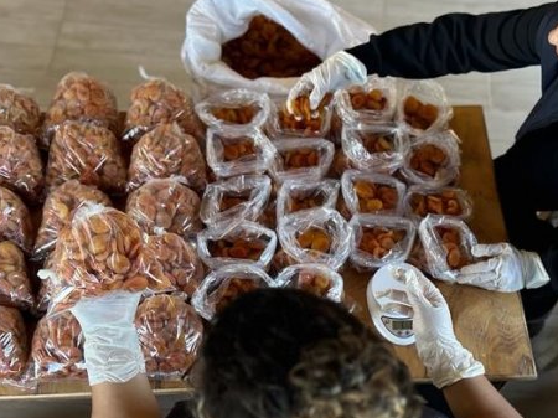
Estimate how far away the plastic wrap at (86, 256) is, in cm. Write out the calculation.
Opposite edges: (37, 274), (145, 274)
True size ≈ 17.3 cm
Size in the image = 145 - 37 = 108 px
Focal length ≈ 740 px
Distance = focal length · true size / size in the image = 740 · 17.3 / 108 = 118.5 cm
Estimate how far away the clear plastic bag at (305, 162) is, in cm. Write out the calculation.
Opposite edges: (269, 162), (333, 160)
True size ≈ 13.1 cm
Size in the image = √((333 - 269)² + (162 - 160)²) = 64 px
Distance = focal length · true size / size in the image = 740 · 13.1 / 64 = 151.5 cm
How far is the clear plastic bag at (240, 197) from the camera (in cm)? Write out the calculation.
Opposite edges: (201, 202), (271, 194)
True size ≈ 13.5 cm
Size in the image = √((271 - 201)² + (202 - 194)²) = 70 px
Distance = focal length · true size / size in the image = 740 · 13.5 / 70 = 142.7 cm
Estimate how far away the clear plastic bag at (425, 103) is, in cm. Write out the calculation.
Opposite edges: (422, 80), (422, 134)
True size ≈ 11.5 cm
Size in the image = 134 - 80 = 54 px
Distance = focal length · true size / size in the image = 740 · 11.5 / 54 = 157.6 cm
